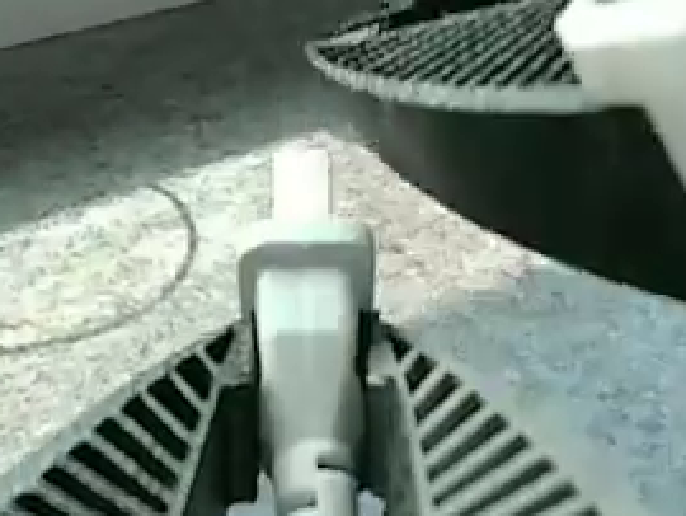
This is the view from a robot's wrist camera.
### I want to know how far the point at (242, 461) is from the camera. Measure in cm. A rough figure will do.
13 cm from the camera.

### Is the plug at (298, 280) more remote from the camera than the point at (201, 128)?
No

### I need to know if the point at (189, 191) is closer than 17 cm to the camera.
No

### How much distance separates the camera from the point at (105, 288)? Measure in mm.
That's 322 mm.

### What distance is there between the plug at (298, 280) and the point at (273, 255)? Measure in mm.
They're about 4 mm apart.

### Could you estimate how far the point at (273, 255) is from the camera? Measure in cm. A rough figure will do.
Estimated at 14 cm.

